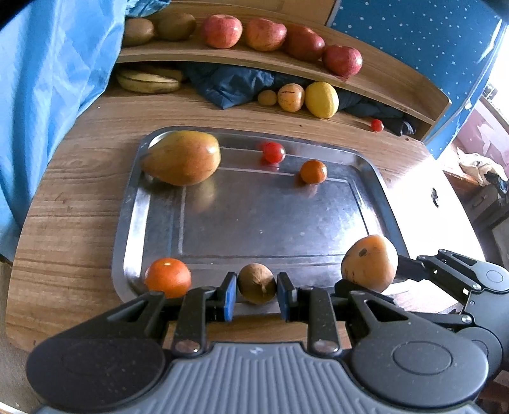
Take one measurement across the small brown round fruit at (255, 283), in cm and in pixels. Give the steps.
Actual span ≈ 2.7 cm
Edges: (254, 263), (258, 304)
Span in pixels = √((258 − 254)² + (304 − 263)²) = 41 px
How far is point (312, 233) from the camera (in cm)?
23.1
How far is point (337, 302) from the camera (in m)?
0.094
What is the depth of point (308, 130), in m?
0.327
